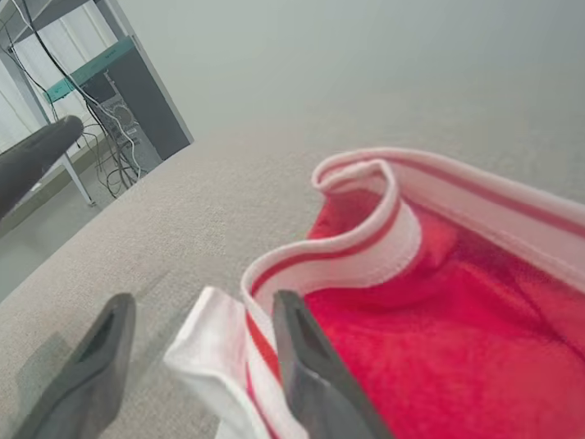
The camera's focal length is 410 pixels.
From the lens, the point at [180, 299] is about 265 mm away.
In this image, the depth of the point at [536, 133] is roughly 266 mm.
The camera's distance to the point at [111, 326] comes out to 87 mm.
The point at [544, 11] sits 553 mm from the camera.
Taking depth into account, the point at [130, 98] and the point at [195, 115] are 569 mm apart.
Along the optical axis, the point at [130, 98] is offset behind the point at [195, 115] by 424 mm.
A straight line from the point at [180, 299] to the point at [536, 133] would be 232 mm long.
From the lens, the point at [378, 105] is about 422 mm away.
